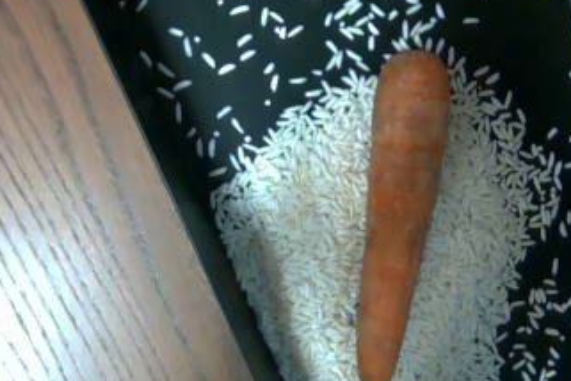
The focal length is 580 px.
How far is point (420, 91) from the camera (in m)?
0.200
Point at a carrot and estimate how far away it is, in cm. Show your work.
Position in the image: (413, 93)
Edges: (392, 376), (415, 52)
Span in the image = √((415 − 392)² + (376 − 52)²) = 325 px
Real span ≈ 12.0 cm
Depth = focal length × real span ÷ span in the image = 580 × 12.0 ÷ 325 = 21.4 cm
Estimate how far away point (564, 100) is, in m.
0.233
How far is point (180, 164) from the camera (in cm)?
21.7
